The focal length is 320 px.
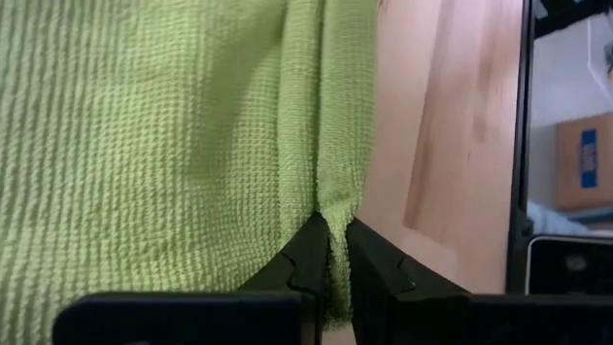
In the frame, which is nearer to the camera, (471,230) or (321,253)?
(321,253)

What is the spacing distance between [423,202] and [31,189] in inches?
5.09

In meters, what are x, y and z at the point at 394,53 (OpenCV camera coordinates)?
(0.038, -0.051, 0.135)

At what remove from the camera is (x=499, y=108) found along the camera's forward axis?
7.25 inches

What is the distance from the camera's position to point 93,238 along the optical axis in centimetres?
7.5

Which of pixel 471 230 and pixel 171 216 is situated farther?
pixel 471 230

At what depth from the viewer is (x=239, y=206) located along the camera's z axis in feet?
0.311

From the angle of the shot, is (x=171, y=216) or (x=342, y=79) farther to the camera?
(x=342, y=79)

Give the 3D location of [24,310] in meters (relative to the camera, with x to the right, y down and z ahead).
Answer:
(-0.061, 0.030, 0.068)

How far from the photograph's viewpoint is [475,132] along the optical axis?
0.543 feet

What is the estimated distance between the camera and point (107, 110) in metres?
0.079

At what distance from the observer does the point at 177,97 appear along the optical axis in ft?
0.274

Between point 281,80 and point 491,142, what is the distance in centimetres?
13.2

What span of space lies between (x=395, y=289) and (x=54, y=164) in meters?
0.081

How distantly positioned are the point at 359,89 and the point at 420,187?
0.055 metres

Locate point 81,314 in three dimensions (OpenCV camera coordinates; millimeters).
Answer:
(-25, 16, 34)

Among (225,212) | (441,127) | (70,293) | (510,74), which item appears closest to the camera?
(70,293)

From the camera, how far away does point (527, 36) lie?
0.709ft

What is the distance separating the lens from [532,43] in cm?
22.2

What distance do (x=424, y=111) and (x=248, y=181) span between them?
3.55 inches

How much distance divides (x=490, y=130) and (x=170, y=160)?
0.168 m

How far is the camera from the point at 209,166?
90mm

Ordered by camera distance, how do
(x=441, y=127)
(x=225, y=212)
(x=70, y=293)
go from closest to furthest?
1. (x=70, y=293)
2. (x=225, y=212)
3. (x=441, y=127)
